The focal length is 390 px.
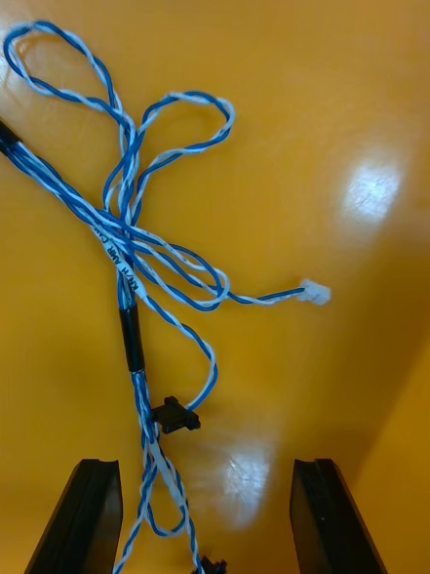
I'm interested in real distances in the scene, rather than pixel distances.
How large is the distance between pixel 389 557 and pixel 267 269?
12.2 centimetres

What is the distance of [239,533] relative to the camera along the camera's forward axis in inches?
5.38

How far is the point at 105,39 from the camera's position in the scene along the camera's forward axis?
0.304ft

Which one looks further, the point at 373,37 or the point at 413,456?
the point at 413,456

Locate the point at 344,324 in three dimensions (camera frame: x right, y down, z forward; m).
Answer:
(0.040, 0.011, 0.119)

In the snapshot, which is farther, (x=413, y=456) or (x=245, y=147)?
(x=413, y=456)

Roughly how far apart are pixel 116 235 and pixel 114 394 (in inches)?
2.00

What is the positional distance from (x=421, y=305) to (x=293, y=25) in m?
0.087

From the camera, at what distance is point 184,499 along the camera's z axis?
0.127 meters

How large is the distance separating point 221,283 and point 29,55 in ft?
0.247

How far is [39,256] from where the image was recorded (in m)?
0.105

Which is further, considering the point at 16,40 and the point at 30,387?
the point at 30,387

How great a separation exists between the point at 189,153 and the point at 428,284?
8.1cm

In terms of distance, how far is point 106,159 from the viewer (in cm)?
10.0

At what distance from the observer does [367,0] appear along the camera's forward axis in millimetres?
96

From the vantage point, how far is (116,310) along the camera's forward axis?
11.1cm

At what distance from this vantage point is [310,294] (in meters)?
0.111

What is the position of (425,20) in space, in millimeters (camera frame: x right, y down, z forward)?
(54, -69, 99)

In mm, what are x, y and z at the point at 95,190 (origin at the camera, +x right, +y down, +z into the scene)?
(-32, -26, 101)

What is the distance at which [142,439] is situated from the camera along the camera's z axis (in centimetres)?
12.2

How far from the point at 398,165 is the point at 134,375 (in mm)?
96
